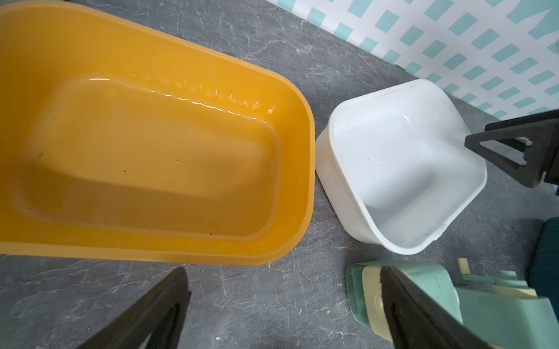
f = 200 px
Question: If we only count the gripper's forward direction, how far is the yellow tub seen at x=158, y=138 from the fingertips in millimeters?
Answer: 127 mm

Question: Tell me the up/down offset of the yellow tub relative to the end effector's line of sight in the wrist image. [millimeters]
Answer: up by 25 mm

Question: How far are the gripper fingertips from the white bin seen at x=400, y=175 in millimeters?
Answer: 280 mm

Question: how much left or right till im lined up with the yellow tub
[millimeters]
Answer: left by 125 mm

